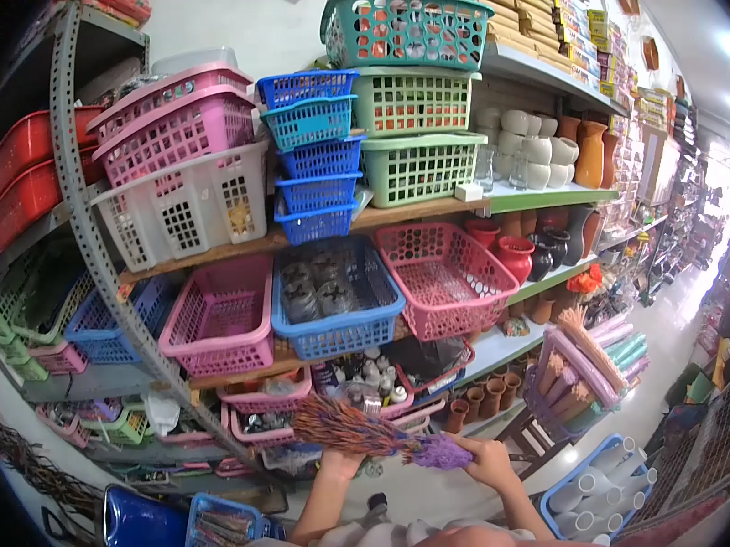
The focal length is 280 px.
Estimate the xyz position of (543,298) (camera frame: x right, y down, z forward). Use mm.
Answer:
(895, 131, 1196)

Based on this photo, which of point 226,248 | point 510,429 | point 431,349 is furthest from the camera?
point 510,429

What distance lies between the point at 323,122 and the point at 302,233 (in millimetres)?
178

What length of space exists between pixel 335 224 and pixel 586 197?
994mm

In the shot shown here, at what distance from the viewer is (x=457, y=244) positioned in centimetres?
95.0

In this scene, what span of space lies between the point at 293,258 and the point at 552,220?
0.985m

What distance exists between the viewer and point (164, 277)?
28.06 inches

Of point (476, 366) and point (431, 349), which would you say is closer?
point (431, 349)

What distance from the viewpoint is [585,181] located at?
30.43 inches

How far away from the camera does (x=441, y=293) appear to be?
0.856 meters

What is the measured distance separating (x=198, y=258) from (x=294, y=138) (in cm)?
28.2

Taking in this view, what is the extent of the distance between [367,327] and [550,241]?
2.514 feet

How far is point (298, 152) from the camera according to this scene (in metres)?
0.356

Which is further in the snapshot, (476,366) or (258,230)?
(476,366)

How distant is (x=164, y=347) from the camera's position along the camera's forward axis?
523 millimetres

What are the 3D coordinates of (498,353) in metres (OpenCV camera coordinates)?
(0.572, 0.351, 1.075)

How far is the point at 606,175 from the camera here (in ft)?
2.473

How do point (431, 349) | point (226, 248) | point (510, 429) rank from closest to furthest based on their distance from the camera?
point (226, 248) < point (431, 349) < point (510, 429)

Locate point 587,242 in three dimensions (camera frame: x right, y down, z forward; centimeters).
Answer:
(100.6, -13.9, 96.7)

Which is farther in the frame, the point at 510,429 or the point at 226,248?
the point at 510,429

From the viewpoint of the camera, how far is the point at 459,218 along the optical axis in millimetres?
982

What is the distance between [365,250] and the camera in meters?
0.940

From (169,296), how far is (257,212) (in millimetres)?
584
